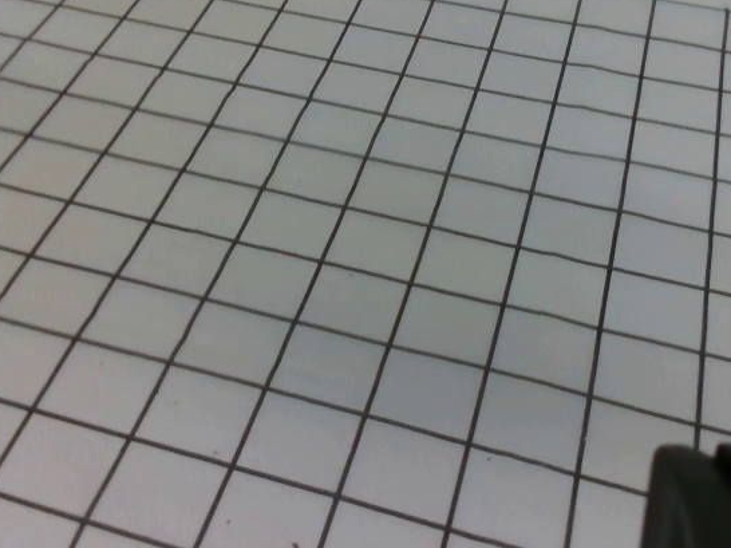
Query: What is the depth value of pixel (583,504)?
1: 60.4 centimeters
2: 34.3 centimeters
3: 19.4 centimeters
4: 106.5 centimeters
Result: 2
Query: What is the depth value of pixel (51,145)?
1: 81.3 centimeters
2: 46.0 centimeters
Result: 2
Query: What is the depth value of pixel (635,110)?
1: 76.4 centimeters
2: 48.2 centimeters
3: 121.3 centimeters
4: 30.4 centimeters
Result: 2
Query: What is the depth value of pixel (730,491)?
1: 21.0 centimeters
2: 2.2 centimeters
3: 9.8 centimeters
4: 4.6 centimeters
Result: 3
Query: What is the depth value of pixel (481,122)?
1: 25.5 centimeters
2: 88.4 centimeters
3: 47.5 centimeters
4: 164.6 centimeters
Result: 3
